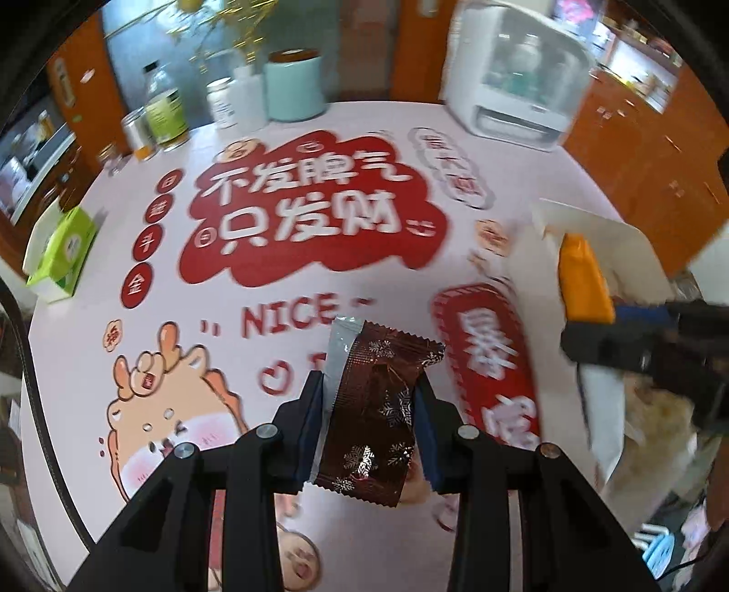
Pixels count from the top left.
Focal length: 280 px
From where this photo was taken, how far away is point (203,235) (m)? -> 0.289 meters
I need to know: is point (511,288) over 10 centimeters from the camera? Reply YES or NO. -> YES
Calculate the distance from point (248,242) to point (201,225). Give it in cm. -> 8.2 centimeters
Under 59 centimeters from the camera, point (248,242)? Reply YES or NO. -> YES
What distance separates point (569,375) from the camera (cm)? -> 17.5 centimeters
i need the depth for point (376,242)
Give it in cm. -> 29.3 centimeters
